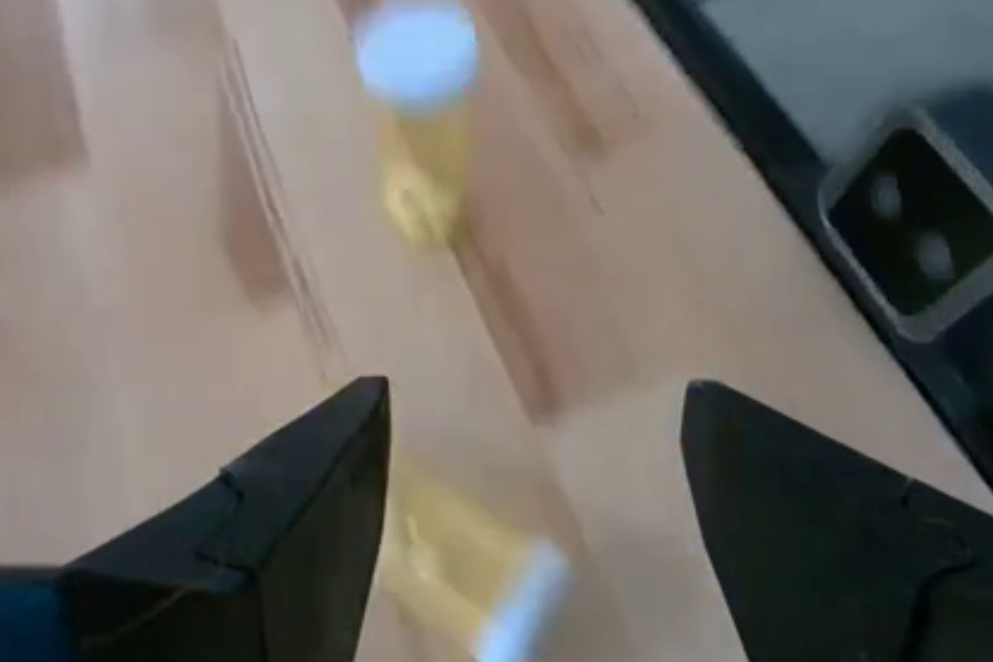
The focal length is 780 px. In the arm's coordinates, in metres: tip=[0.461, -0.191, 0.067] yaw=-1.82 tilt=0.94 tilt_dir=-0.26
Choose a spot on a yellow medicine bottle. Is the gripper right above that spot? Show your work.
Yellow medicine bottle: at (456, 560)
Where the gripper would land: (526, 553)
Error right in the image ~ -0.016 m
Error up in the image ~ 0.000 m
Image right, in the arm's axes = (cos(yaw), sin(yaw)) = (cos(-1.82), sin(-1.82)) = (-0.247, -0.969)
Image up, in the arm's axes = (-sin(yaw), cos(yaw)) = (0.969, -0.247)
Move = error right * image right + error up * image up = -0.016 * (-0.247, -0.969) + 0.000 * (0.969, -0.247) = (0.004, 0.016) m
Goal = tip + move = (0.461, -0.191) + (0.004, 0.016) = (0.465, -0.175) m
Length of the move = sqrt(0.004**2 + 0.016**2) = 0.016 m
Lined up (within 0.02 m)? 0.016 < 0.02, so yes
